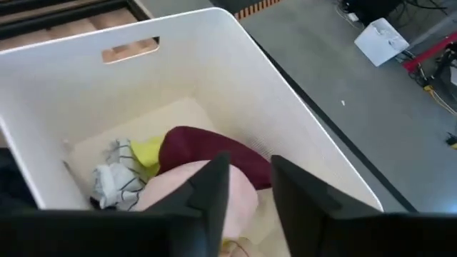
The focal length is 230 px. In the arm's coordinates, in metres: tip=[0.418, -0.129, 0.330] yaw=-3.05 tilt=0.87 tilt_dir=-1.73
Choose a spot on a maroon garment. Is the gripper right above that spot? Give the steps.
Maroon garment: at (207, 145)
Where the gripper would land: (180, 225)
Offset right in the image ≈ 0.017 m
Offset up in the image ≈ 0.096 m
Image right, in the arm's axes = (cos(yaw), sin(yaw)) = (cos(-3.05), sin(-3.05)) = (-0.996, -0.091)
Image up, in the arm's axes = (-sin(yaw), cos(yaw)) = (0.091, -0.996)
Move = offset right × image right + offset up × image up = 0.017 × (-0.996, -0.091) + 0.096 × (0.091, -0.996) = (-0.008, -0.097) m
Target = tip + move = (0.418, -0.129) + (-0.008, -0.097) = (0.410, -0.226) m
Distance to move = √((-0.008)² + (-0.097)²) = 0.097 m
Lined up (within 0.02 m)? 0.097 ≥ 0.02, so no
